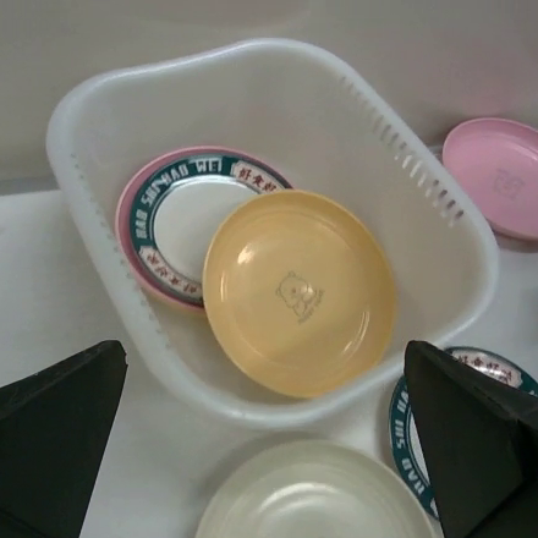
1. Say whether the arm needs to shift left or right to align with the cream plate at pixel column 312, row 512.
Right.
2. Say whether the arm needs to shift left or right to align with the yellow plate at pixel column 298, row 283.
Right.
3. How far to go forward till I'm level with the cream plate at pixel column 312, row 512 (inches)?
1.2 in.
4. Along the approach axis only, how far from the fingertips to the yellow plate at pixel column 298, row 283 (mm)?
221 mm.
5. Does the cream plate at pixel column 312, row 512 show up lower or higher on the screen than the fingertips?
Lower.
